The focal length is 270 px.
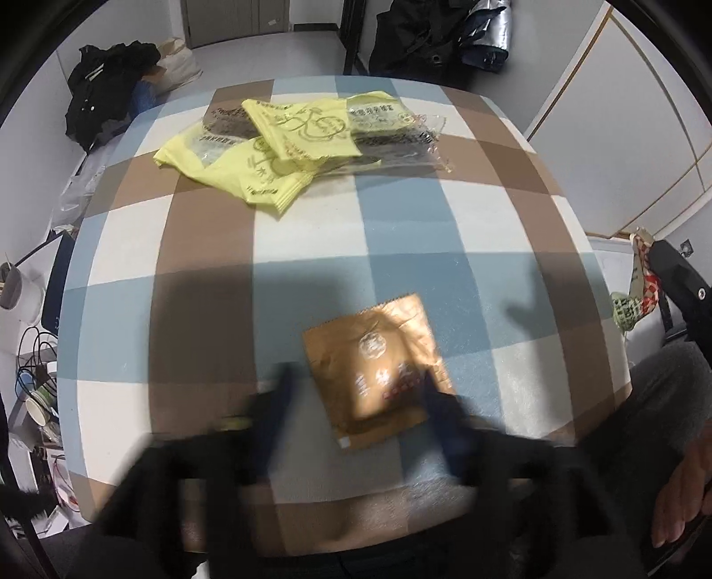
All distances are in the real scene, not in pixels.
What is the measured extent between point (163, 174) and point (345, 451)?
0.218m

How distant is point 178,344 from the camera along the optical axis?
118 millimetres

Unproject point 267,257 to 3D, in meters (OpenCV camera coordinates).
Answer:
(-0.047, -0.025, 0.140)

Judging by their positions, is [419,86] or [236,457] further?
[419,86]

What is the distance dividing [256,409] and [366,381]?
4.6 centimetres

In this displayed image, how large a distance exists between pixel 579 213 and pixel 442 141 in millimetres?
640

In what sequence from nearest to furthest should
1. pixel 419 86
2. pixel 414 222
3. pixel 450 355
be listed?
pixel 450 355, pixel 414 222, pixel 419 86

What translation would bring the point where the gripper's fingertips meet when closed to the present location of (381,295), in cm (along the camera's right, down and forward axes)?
(1.4, -3.9, 1.1)

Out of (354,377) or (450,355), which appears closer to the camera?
(354,377)

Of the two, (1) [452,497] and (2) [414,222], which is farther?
(2) [414,222]

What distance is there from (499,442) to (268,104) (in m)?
0.219

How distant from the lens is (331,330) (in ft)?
0.395

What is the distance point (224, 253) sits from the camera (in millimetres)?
138

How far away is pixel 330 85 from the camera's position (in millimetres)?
209

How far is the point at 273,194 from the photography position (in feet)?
0.432

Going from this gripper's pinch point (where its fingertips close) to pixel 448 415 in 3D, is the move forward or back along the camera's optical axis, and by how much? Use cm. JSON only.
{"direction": "back", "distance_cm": 4.4}

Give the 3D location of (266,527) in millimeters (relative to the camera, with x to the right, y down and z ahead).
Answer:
(-42, 107, 94)

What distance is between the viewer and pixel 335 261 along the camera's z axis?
0.476 ft

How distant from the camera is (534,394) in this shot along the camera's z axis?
134 mm

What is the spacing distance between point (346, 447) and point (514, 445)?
0.245 ft

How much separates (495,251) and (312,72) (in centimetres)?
135.6

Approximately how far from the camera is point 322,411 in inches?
4.69

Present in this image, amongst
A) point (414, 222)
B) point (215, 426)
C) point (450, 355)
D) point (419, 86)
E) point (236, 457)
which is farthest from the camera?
point (419, 86)

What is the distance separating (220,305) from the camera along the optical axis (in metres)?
0.128

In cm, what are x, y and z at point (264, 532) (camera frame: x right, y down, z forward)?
(-4.4, 11.1, 9.3)

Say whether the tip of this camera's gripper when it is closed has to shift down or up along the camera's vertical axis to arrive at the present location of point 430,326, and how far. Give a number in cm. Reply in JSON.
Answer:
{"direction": "up", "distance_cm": 2.3}

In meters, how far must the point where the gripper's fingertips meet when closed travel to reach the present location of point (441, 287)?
0.068
